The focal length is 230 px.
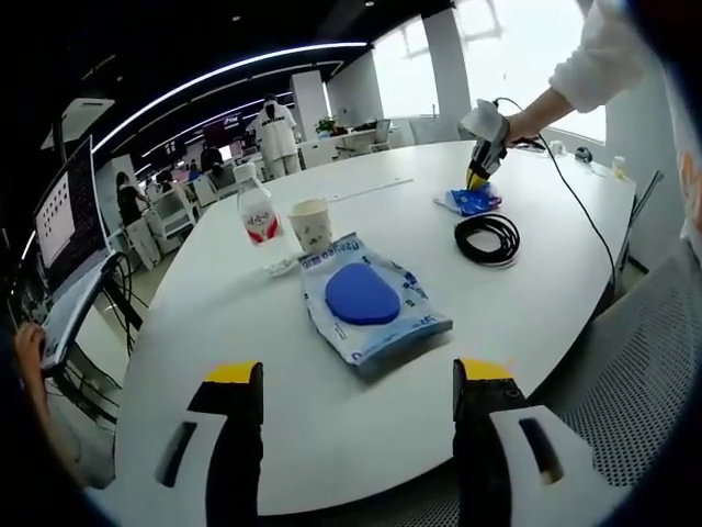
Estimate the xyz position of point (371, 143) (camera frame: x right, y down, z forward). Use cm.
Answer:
(21.5, -187.7, 336.2)

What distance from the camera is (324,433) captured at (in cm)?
15.1

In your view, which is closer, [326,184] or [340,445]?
[340,445]

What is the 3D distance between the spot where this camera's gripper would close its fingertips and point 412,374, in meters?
0.095

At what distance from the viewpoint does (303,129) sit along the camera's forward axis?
5060 mm

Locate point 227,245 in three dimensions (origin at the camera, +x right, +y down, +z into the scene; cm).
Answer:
(-31.3, -3.7, 49.3)

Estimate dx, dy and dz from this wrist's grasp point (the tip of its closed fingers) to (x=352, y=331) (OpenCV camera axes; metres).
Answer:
(-0.003, 0.020, 0.102)

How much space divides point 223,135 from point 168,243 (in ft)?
5.696

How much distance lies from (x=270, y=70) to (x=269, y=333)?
5.918 m

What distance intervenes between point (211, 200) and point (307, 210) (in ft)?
16.303

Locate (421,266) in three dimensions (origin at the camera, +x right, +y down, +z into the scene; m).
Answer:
(0.087, 0.007, 0.308)

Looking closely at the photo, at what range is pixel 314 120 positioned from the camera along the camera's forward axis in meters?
5.088

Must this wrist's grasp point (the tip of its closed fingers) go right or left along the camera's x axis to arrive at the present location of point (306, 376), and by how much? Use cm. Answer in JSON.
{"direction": "left", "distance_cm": 4.7}

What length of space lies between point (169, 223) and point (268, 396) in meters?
2.978

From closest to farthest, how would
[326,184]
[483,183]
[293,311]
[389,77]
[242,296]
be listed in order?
[293,311], [242,296], [483,183], [326,184], [389,77]

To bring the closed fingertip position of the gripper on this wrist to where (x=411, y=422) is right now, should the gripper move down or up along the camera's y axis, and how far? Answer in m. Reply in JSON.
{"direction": "down", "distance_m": 0.078}

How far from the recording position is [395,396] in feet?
0.559

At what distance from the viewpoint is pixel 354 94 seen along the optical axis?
4.572m

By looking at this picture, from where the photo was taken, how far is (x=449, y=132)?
5.191 feet

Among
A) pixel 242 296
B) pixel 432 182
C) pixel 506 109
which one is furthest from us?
pixel 506 109

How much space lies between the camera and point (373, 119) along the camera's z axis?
4.413 m

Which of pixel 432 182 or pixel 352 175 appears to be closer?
pixel 432 182

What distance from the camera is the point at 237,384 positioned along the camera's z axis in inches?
3.09

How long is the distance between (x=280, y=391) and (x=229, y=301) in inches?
7.42

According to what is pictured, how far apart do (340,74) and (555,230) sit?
6603 millimetres

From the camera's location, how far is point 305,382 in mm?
195

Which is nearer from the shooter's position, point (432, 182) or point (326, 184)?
point (432, 182)
